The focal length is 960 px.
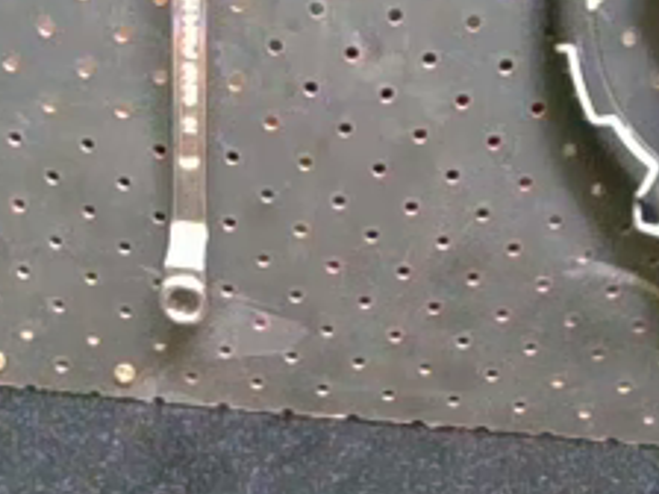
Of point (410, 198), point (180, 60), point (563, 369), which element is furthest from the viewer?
point (563, 369)

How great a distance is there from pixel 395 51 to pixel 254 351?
12.7 centimetres

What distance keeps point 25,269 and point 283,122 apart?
0.379 feet

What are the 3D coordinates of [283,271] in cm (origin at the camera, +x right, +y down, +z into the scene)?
(-1.7, 1.0, 35.9)

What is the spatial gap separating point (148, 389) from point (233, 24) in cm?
14.9

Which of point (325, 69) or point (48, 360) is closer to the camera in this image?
point (325, 69)

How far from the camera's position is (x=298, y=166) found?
342 millimetres

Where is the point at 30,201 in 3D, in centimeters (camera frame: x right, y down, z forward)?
(-11.0, -1.6, 35.1)

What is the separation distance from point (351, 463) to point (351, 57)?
14.9cm

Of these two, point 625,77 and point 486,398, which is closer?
point 625,77

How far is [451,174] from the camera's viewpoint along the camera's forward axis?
0.342 meters

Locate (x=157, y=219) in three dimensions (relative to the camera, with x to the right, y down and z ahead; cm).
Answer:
(-6.3, -1.0, 35.2)

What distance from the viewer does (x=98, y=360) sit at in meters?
0.376

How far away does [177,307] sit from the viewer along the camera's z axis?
350 millimetres

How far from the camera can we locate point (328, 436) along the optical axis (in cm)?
37.2

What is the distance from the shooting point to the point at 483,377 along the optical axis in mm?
372

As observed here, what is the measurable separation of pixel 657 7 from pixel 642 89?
0.027m

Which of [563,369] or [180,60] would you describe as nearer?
[180,60]

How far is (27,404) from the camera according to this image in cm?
37.4

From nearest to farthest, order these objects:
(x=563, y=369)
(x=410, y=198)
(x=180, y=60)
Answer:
1. (x=180, y=60)
2. (x=410, y=198)
3. (x=563, y=369)

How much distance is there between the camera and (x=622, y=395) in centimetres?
37.3

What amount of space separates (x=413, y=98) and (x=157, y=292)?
0.121 metres

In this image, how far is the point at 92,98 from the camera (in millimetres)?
335
